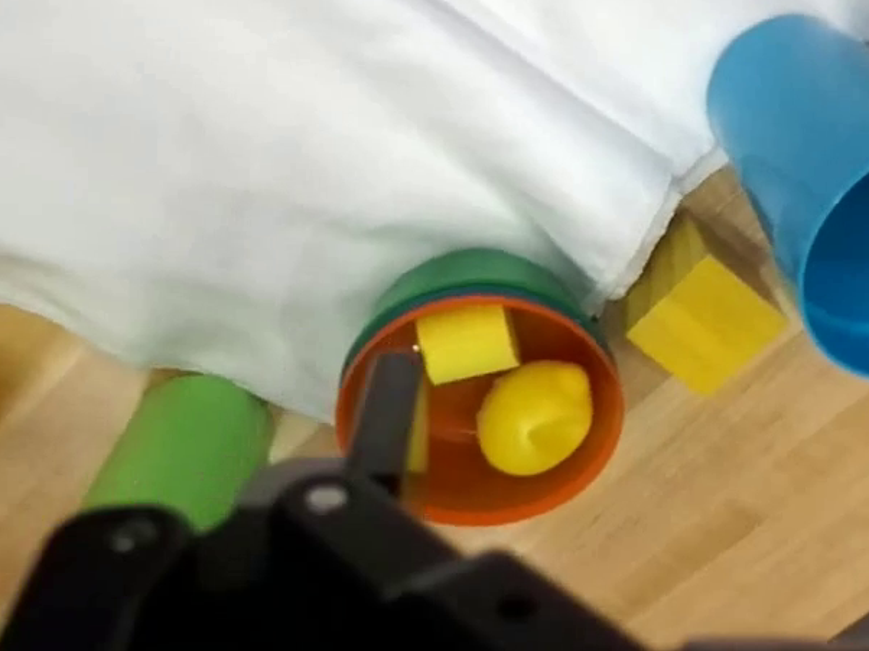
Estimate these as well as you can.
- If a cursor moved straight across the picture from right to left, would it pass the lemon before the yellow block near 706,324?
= no
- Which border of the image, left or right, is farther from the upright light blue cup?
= left
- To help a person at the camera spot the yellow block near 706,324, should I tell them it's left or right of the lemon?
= right
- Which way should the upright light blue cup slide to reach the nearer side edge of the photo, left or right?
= right
